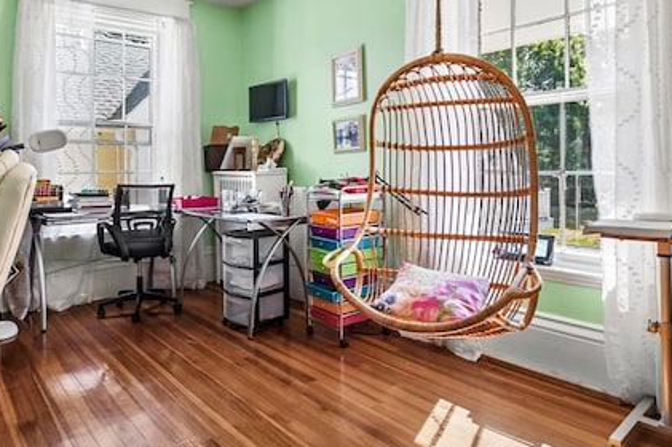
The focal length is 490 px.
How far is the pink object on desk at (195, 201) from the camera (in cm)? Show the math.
Endpoints: (173, 202), (218, 201)
Real span ≈ 37.9 cm
Span in the image = √((218 − 173)² + (202 − 201)²) = 45 px
Distance = focal length × real span ÷ span in the image = 490 × 37.9 ÷ 45 = 412.7 cm
